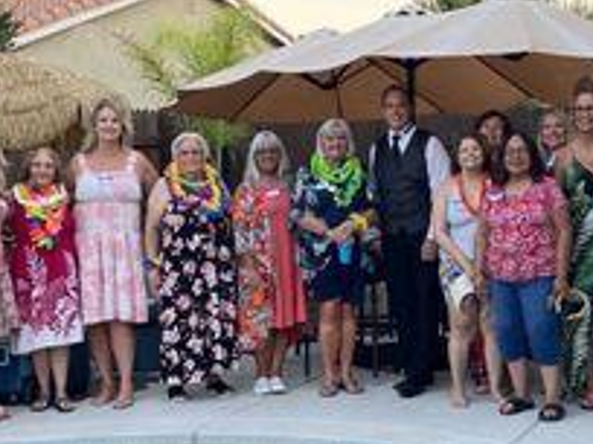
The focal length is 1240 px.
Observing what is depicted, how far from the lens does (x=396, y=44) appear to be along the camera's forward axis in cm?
648

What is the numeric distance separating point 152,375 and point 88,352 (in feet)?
1.89

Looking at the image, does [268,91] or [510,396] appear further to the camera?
[268,91]

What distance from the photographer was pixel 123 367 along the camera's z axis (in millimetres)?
7423

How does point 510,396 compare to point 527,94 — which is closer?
point 510,396

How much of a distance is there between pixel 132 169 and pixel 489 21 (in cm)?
232

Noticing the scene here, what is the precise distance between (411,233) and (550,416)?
136 centimetres

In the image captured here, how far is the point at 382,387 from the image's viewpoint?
294 inches

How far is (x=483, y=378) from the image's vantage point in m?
7.21

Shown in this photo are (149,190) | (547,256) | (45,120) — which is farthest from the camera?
(45,120)

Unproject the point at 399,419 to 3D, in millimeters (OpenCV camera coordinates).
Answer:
(550, 1047, 6583)

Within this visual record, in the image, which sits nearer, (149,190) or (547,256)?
(547,256)

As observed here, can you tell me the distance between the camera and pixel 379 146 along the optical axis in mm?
7180

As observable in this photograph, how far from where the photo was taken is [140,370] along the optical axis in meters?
8.26

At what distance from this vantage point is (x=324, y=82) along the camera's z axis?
8360mm

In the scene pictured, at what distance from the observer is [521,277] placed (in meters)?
6.38

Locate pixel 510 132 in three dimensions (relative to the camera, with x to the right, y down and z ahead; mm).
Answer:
(1157, -487, 6615)

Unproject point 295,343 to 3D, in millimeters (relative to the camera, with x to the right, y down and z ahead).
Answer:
(-3, 795, 8160)

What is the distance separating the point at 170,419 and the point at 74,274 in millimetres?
1062

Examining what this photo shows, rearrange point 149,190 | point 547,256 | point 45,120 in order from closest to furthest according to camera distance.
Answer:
1. point 547,256
2. point 149,190
3. point 45,120

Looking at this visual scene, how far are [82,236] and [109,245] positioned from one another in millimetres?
164

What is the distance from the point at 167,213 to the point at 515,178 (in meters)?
2.08

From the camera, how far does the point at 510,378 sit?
7.01 metres
